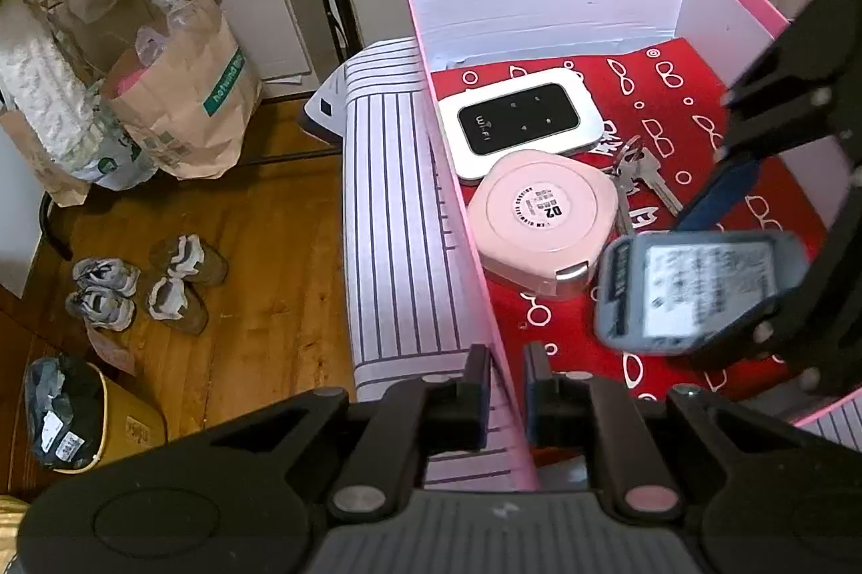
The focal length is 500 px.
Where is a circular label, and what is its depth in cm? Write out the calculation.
Position in the image: (542, 205)
Endpoints: (514, 206), (570, 206)
Span in pixels = 570 − 514 = 56 px
Physical span ≈ 2.9 cm
Distance = focal length × physical span ÷ span in pixels = 500 × 2.9 ÷ 56 = 25.9 cm
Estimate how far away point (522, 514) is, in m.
0.06
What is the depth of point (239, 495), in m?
0.05
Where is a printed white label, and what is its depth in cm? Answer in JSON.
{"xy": [697, 289], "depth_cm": 20.7}
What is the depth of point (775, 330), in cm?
14.7
